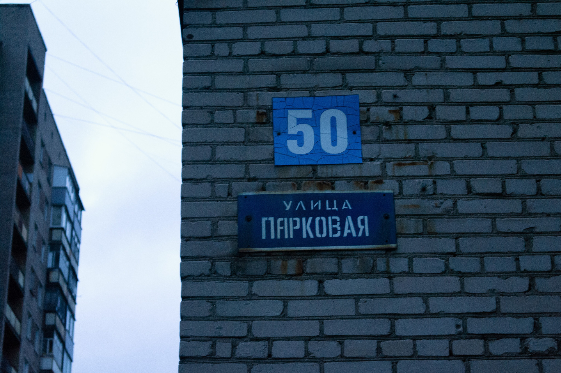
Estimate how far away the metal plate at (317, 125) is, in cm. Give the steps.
Opposite edges: (272, 130), (360, 129)
Real span: about 34.6 cm
Span in pixels = sqrt((360 - 272)^2 + (130 - 129)^2) = 88 px
Focal length: about 1200 px
Depth = focal length * real span / span in pixels = 1200 * 34.6 / 88 = 471.8 cm
